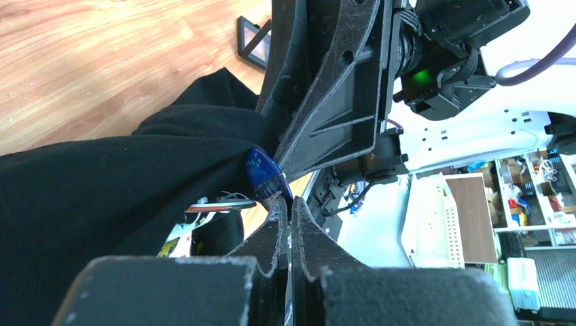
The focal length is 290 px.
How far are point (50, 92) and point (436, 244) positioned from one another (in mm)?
891

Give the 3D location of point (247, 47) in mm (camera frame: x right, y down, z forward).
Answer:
(-69, -178, 440)

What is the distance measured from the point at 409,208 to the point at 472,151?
0.47 metres

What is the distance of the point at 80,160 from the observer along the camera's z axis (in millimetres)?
149

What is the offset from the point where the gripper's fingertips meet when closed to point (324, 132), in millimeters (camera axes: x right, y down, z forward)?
(20, -38, 26)

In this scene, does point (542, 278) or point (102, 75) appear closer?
point (102, 75)

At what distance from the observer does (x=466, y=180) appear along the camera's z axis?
134.50 inches

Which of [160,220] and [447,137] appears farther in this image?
[447,137]

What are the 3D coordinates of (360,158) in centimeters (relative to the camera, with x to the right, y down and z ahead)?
(12.3, -1.3, 53.9)

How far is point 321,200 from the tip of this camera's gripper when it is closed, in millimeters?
385

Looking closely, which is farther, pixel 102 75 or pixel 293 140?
pixel 102 75

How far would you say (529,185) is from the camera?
398.2 centimetres

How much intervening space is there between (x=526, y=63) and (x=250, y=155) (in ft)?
1.04

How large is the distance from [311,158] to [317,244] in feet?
0.31

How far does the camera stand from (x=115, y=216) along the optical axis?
0.495 ft

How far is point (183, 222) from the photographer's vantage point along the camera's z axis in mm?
150

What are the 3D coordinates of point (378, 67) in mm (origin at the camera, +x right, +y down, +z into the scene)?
(49, -57, 170)

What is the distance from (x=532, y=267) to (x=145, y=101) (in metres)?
4.50

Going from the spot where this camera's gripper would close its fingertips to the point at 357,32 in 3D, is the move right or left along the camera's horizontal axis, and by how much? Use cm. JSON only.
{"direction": "right", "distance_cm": 3.6}

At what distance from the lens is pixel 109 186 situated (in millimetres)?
149

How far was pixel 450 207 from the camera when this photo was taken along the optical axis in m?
0.92

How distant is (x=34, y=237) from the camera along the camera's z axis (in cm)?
15.0

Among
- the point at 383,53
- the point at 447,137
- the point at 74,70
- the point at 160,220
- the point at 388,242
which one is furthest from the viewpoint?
the point at 388,242

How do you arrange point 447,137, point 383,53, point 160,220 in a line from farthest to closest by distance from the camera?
point 447,137, point 383,53, point 160,220

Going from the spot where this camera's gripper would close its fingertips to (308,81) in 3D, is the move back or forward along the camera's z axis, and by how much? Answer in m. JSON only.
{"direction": "forward", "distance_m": 0.046}

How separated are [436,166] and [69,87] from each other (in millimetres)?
488

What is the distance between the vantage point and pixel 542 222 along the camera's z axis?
3.75 metres
